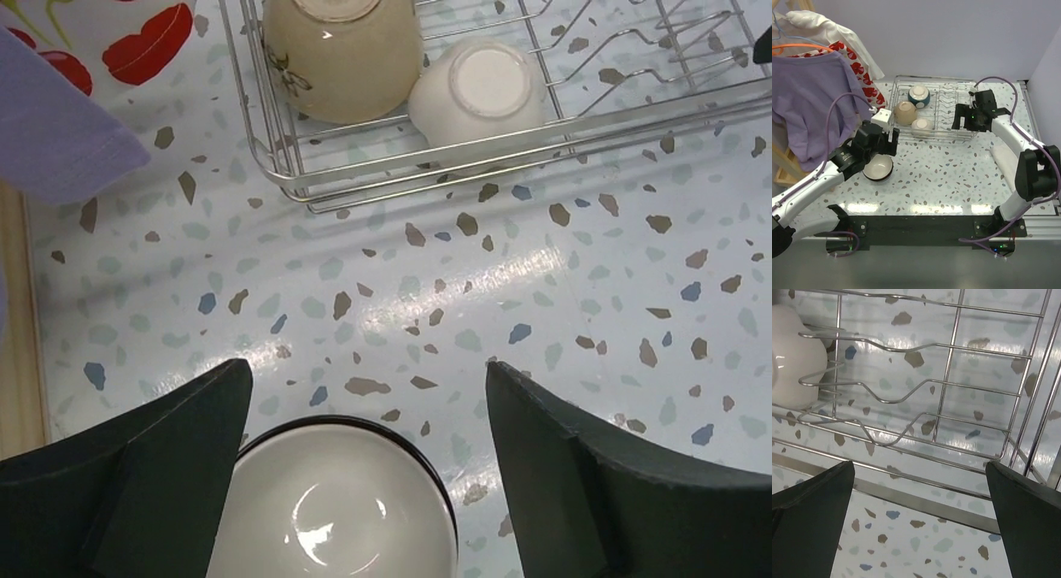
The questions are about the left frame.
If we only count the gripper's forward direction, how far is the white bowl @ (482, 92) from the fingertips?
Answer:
About 214 millimetres.
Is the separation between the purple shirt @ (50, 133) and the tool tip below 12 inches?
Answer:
Yep.
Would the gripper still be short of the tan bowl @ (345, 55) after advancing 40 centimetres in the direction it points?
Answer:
Nope.
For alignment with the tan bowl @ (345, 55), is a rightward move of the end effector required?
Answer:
Nope.
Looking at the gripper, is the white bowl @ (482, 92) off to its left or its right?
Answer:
Right.
